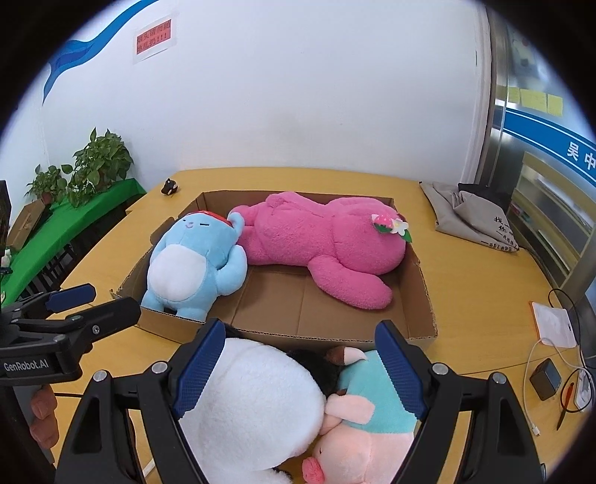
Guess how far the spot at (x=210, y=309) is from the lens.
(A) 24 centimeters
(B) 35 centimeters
(B)
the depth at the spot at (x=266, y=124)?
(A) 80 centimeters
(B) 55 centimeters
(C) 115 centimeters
(A)
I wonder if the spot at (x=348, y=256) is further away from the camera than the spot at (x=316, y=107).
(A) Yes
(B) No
(B)
